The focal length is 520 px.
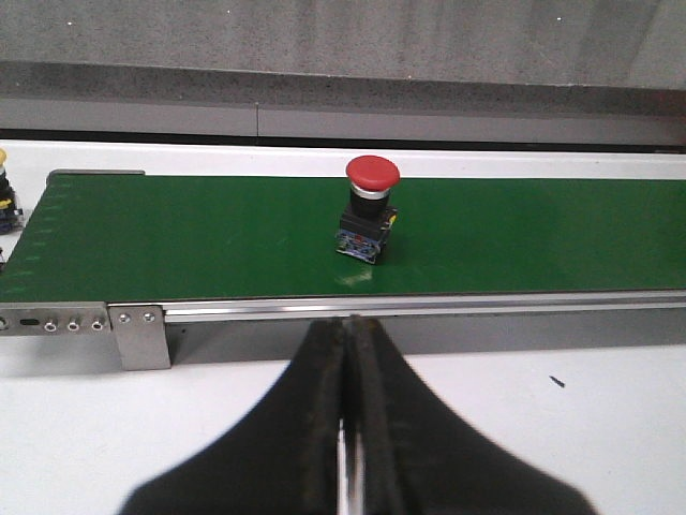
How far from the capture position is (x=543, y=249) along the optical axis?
1.409 ft

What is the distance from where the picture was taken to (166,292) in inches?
14.11

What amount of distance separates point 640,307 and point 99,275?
403 mm

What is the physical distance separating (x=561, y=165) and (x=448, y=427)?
0.659 m

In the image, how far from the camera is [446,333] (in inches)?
17.48

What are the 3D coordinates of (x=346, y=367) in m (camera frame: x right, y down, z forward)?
(0.001, 0.028, 0.110)

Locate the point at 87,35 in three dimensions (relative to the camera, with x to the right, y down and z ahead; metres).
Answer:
(-0.291, -0.224, 0.601)

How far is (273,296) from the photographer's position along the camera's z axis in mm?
365

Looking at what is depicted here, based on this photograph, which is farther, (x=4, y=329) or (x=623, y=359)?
(x=623, y=359)

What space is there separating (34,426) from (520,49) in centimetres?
66.9

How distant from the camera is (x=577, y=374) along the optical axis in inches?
16.63

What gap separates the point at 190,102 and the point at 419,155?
0.280 metres

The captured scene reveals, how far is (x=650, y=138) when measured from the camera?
27.94 inches

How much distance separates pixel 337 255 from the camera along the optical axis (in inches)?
15.81

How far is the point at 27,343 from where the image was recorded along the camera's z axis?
397 millimetres

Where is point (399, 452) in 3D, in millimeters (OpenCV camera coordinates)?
(7, 28, 67)

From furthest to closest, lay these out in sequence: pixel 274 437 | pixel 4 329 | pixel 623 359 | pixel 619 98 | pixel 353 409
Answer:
pixel 619 98 → pixel 623 359 → pixel 4 329 → pixel 353 409 → pixel 274 437

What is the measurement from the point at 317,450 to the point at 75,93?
614 mm

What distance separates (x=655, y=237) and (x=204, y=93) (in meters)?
0.472

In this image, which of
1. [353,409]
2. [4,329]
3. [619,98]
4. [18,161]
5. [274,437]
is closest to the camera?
[274,437]

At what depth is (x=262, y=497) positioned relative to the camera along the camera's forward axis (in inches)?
2.21

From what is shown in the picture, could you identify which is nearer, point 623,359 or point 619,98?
point 623,359

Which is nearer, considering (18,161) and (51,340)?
(51,340)
